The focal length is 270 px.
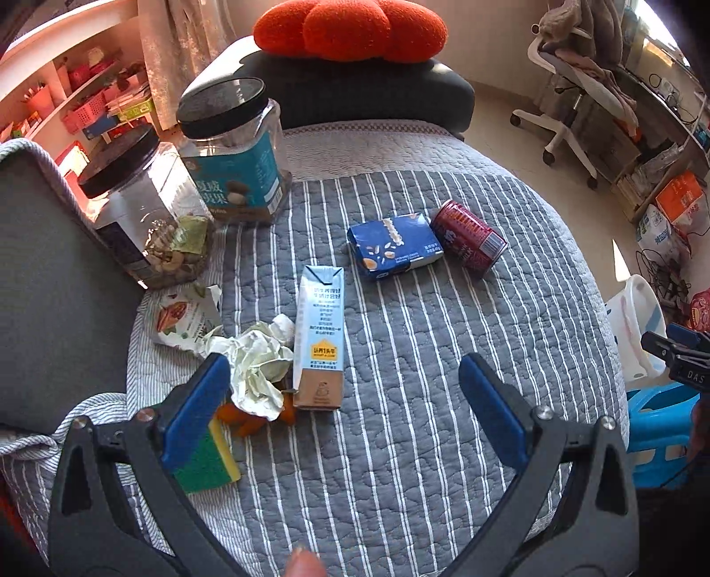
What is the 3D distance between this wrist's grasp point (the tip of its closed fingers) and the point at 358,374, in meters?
0.12

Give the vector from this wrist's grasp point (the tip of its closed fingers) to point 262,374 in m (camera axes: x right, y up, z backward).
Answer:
(-0.062, -0.039, -0.065)

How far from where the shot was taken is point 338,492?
7.32 inches

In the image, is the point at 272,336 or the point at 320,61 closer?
the point at 272,336

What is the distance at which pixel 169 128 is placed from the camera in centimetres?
87.6

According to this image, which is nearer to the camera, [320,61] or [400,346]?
[400,346]

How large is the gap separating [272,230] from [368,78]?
0.31 m

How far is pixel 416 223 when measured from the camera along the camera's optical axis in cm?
29.7

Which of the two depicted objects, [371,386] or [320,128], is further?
[320,128]

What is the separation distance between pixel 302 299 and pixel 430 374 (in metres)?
0.14

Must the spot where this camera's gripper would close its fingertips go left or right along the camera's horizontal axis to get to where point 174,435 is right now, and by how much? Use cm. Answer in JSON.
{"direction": "left", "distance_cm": 5.1}

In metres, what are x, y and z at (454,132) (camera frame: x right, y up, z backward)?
(0.235, 0.308, -0.481)

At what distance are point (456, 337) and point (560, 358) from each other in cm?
15.3

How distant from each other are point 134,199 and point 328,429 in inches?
10.49

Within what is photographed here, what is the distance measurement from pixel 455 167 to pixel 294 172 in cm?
24.6

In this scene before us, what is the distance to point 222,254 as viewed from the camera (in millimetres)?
298

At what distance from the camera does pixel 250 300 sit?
273 millimetres

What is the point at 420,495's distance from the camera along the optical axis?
183 millimetres

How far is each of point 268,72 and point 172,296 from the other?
1.282 ft

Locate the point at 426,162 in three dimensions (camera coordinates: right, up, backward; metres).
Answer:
(0.127, 0.177, -0.374)

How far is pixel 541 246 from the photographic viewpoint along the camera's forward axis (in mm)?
319

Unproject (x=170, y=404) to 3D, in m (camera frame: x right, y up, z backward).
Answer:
(-0.057, -0.041, -0.070)

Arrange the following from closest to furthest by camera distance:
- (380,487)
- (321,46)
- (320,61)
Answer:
(380,487)
(321,46)
(320,61)

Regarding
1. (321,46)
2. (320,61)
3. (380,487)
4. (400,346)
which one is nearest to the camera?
(380,487)

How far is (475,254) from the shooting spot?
0.27m

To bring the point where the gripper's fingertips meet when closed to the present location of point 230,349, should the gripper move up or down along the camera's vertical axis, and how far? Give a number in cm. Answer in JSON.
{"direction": "down", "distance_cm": 2.2}

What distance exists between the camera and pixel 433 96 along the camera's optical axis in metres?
0.40
